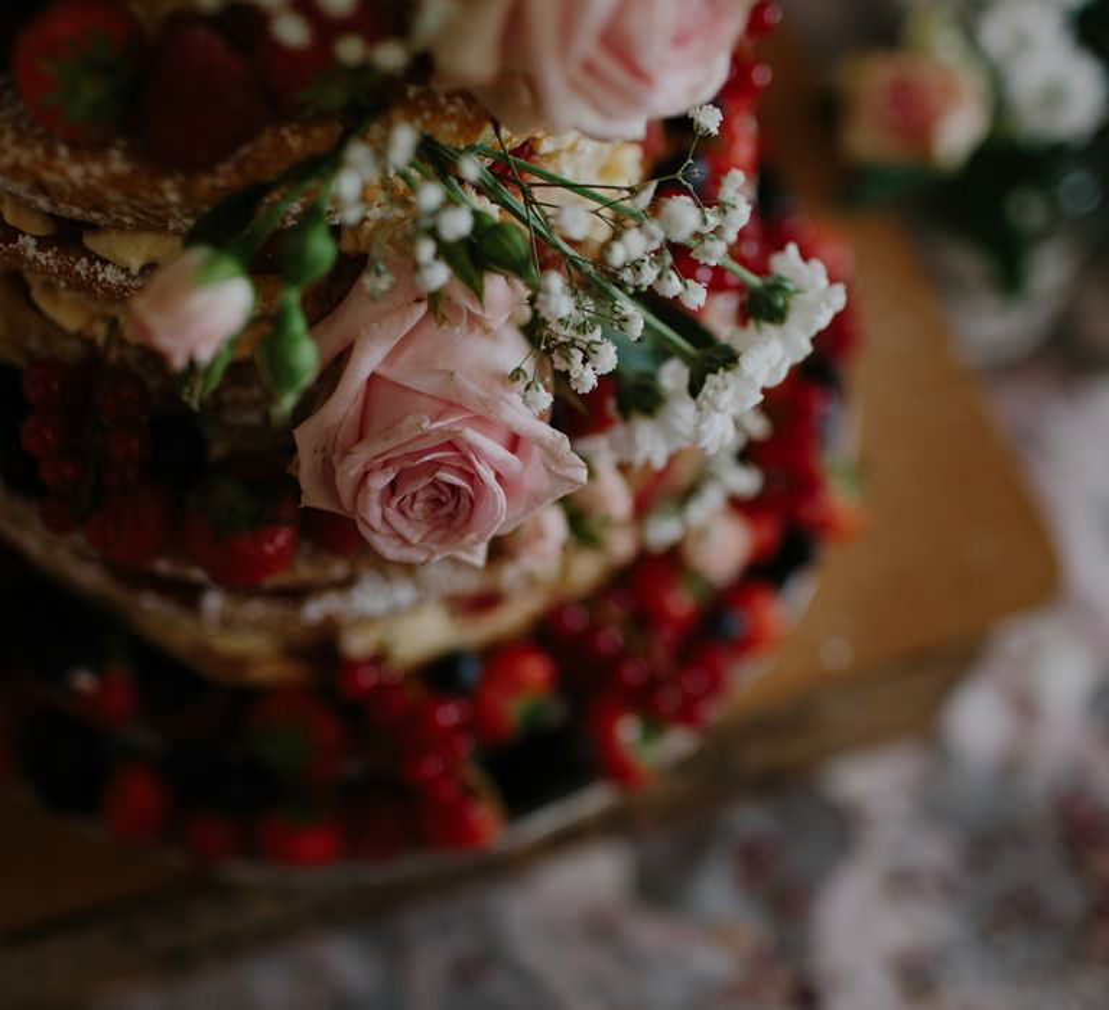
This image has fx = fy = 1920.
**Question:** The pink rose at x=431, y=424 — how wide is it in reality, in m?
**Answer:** Around 0.062 m

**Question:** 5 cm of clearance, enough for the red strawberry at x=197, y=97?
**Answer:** Yes

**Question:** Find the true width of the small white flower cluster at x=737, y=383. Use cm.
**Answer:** Around 2.3 cm

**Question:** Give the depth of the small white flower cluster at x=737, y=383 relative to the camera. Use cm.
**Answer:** Around 39.1 cm

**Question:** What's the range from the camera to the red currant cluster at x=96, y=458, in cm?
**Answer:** Around 44.4 cm

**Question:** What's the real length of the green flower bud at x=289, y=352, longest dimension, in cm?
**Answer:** Around 2.3 cm

